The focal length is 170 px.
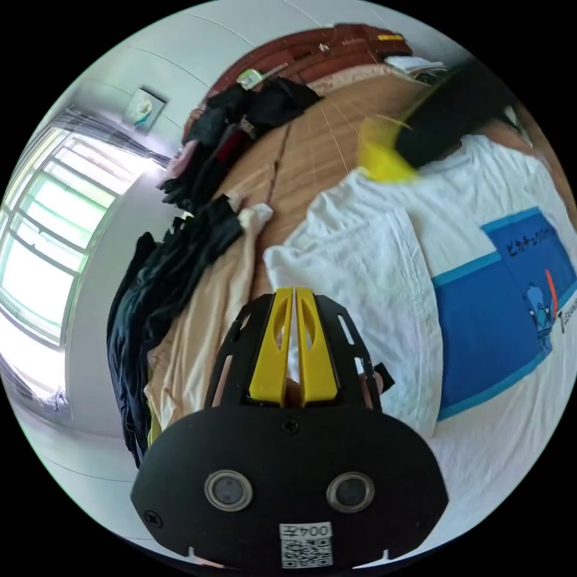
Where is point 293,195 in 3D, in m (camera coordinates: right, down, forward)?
(0.002, -0.225, 0.352)

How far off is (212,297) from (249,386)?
0.29 m

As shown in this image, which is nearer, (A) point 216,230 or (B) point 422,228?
(B) point 422,228

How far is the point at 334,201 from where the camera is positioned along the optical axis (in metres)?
0.27

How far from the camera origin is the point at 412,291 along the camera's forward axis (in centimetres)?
16.7

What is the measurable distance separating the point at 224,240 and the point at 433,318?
379 millimetres

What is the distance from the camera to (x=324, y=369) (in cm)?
7.0

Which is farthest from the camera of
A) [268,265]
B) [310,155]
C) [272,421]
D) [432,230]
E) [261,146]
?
[261,146]

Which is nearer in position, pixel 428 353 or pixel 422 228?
pixel 428 353

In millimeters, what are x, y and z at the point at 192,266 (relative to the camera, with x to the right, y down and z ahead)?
(-270, -74, 409)

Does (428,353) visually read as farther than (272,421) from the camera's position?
Yes

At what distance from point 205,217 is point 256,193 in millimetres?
177

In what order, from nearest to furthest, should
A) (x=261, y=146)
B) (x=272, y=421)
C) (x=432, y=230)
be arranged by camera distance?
(x=272, y=421), (x=432, y=230), (x=261, y=146)

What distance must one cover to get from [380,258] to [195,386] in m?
0.40

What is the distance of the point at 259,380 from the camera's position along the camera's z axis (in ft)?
0.21

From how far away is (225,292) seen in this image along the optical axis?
32.3 cm

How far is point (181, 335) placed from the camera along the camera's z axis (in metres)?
0.32

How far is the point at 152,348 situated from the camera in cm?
32.2

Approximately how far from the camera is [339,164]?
30.6 centimetres

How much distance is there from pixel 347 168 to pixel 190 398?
23.04 inches

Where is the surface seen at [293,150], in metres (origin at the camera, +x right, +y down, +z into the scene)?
(0.005, -0.486, 0.454)

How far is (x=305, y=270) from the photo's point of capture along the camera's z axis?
24.7 cm

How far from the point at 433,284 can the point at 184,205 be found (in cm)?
115.5
